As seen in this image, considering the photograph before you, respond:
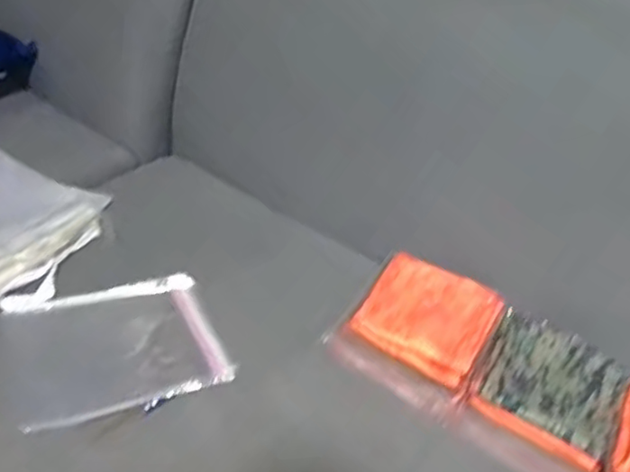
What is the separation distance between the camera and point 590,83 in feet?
2.361

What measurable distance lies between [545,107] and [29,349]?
2.039 ft

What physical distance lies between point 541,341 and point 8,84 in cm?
84.2

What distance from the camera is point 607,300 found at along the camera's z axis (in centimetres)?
71.5

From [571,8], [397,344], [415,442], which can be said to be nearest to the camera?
[415,442]

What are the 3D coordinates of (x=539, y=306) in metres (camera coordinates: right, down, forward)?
(0.272, 0.086, 0.730)

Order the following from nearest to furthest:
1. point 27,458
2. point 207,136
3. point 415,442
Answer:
point 27,458
point 415,442
point 207,136

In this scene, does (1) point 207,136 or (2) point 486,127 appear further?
(1) point 207,136

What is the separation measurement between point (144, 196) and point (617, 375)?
1.822 ft

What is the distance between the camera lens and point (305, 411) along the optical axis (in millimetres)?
520

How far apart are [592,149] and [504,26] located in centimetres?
18.4

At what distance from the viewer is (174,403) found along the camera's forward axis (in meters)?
0.509

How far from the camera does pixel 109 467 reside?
0.457m

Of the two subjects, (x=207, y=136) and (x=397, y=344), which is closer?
(x=397, y=344)

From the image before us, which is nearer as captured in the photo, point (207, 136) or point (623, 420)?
point (623, 420)

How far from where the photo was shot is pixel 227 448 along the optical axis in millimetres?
478

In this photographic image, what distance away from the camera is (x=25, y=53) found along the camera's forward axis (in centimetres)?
92.6

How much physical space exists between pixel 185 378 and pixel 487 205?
0.421 m

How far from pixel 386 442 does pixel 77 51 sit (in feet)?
3.464

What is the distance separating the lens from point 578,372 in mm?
581

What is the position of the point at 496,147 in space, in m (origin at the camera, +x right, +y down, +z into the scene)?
(0.221, -0.108, 0.729)

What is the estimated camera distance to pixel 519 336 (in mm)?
612

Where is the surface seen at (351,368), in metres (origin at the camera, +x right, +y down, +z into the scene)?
(0.035, 0.127, 0.573)
